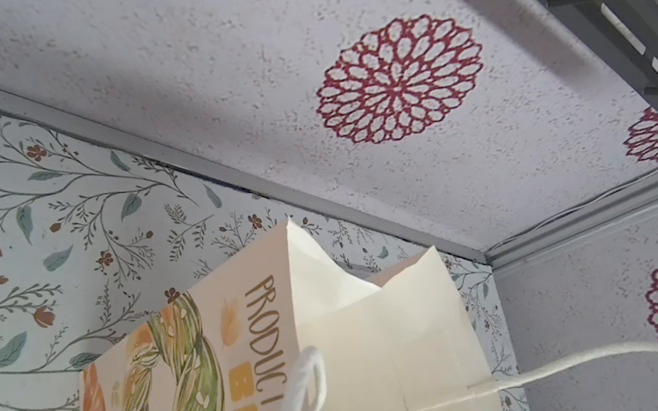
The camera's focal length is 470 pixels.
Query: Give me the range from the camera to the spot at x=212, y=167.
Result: 54.1 centimetres.
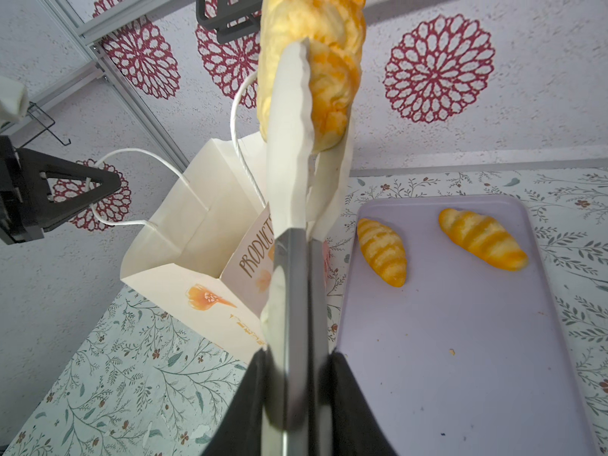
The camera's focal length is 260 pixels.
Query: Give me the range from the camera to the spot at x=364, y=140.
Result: 58.1 centimetres.
